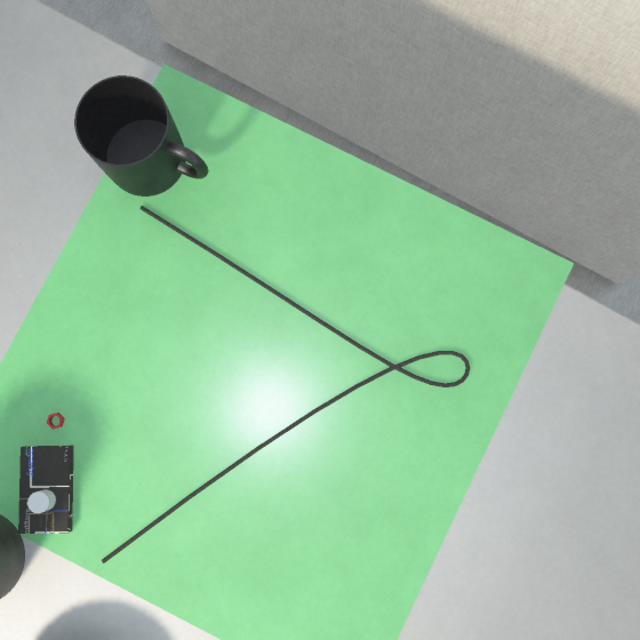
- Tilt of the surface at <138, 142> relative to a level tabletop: 0°
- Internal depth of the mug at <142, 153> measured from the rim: 4 in
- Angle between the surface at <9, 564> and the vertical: 2°
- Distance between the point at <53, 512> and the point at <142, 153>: 13 in
